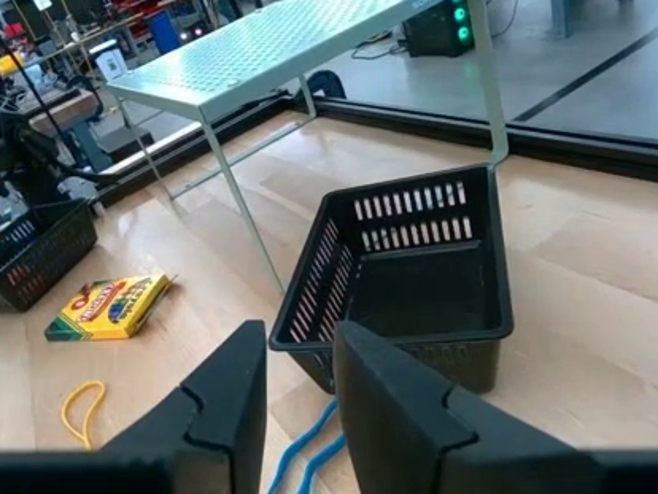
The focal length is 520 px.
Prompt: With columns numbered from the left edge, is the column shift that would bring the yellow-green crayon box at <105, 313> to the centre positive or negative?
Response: positive

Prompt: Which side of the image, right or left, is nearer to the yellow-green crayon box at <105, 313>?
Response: left

